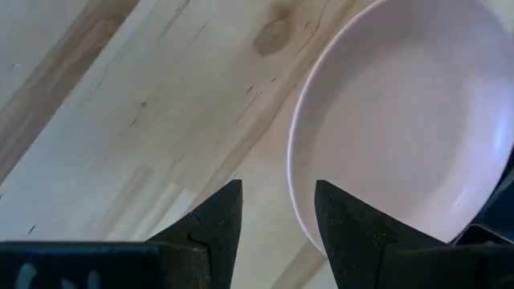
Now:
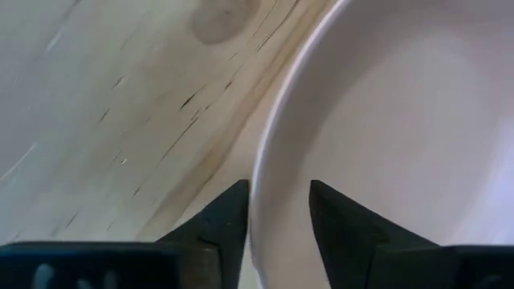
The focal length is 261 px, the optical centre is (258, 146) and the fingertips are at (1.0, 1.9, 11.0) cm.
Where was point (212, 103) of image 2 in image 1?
[264, 90]
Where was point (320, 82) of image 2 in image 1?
[330, 78]
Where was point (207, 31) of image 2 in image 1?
[263, 48]
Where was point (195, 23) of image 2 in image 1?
[256, 44]
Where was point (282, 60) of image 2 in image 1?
[307, 65]
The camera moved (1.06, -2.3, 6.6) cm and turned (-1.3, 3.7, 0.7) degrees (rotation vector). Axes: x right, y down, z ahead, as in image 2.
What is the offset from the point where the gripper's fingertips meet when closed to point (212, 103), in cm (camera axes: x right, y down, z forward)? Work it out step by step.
Same point in image 1: (264, 90)
Lens distortion: small
Corrected for the turn = (264, 90) rotated by (1.3, -3.7, -0.7) degrees = (246, 84)
Shift in x = 246 − 212 = 34 px
Pixels from centre = 246 − 258 = -12 px
Depth = (focal length × move right − pixels from centre × move ahead) ÷ shift = (261 × 1.06 − (-12) × 6.6) ÷ 34 = (276.66 − (-79.2)) ÷ 34 = 355.86 ÷ 34 = 10.5 cm
Right of the camera = (x − centre x) × depth ÷ focal length = (212 − 258) × 10.5 ÷ 261 = -1.9 cm
Down from the camera = (y − centre y) × depth ÷ focal length = (103 − 146) × 10.5 ÷ 261 = -1.7 cm
From the fingertips = (right, down, depth) − fingertips = (-1.9, -1.7, 10.5) − (1.0, 1.9, 11.0) = (-2.9, -3.6, -0.5) cm
Is that point where the fingertips would close? no
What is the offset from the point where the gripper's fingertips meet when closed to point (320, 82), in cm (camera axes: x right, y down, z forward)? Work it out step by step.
Same point in image 1: (330, 78)
Lens distortion: small
Corrected for the turn = (330, 78) rotated by (1.3, -3.7, -0.7) degrees = (312, 72)
Shift in y = 72 − 82 = -10 px
Pixels from centre = 72 − 146 = -74 px
Depth = (focal length × move down − pixels from centre × move ahead) ÷ shift = (261 × (-2.3) − (-74) × 6.6) ÷ (-10) = (-600.3 − (-488.4)) ÷ (-10) = -111.9 ÷ (-10) = 11.2 cm
Right of the camera = (x − centre x) × depth ÷ focal length = (320 − 258) × 11.2 ÷ 261 = 2.7 cm
Down from the camera = (y − centre y) × depth ÷ focal length = (82 − 146) × 11.2 ÷ 261 = -2.7 cm
From the fingertips = (right, down, depth) − fingertips = (2.7, -2.7, 11.2) − (1.0, 1.9, 11.0) = (1.7, -4.6, 0.2) cm
Is that point where the fingertips would close? no
